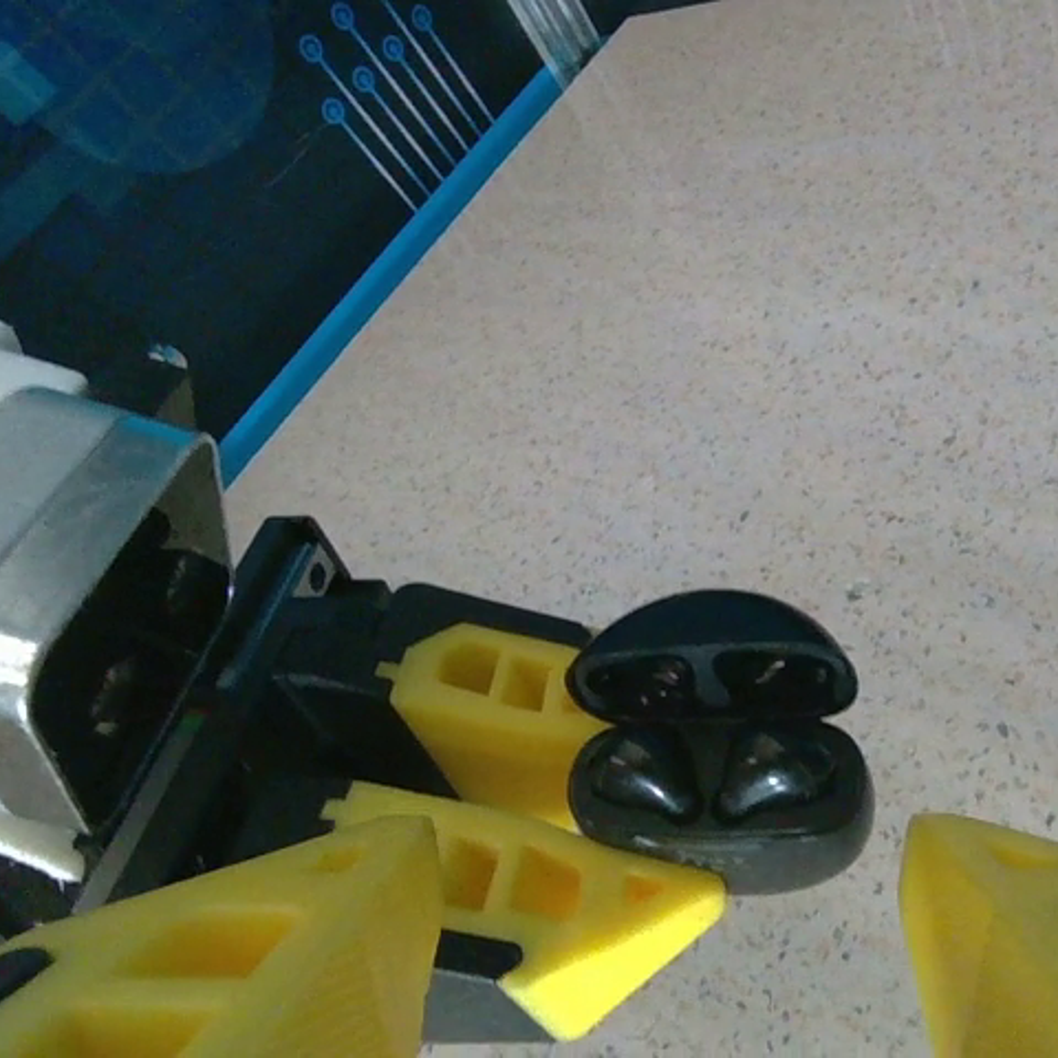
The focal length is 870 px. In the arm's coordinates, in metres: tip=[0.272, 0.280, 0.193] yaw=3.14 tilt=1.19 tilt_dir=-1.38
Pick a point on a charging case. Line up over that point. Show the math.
Charging case: at (724, 843)
Spot straight below the gripper: below the picture
Offset right in the picture ≈ -0.008 m
Offset up in the picture ≈ 0.015 m
Picture right, in the arm's axes = (cos(yaw), sin(yaw)) = (cos(3.14), sin(3.14)) = (-1.000, 0.002)
Picture up, in the arm's axes = (-sin(yaw), cos(yaw)) = (-0.002, -1.000)
Move = offset right × picture right + offset up × picture up = -0.008 × (-1.000, 0.002) + 0.015 × (-0.002, -1.000) = (0.008, -0.015) m
Target = tip + move = (0.272, 0.280) + (0.008, -0.015) = (0.280, 0.265) m
Distance to move = √(0.008² + (-0.015)²) = 0.017 m
Already lined up (within 0.02 m)? 0.017 < 0.02, so yes
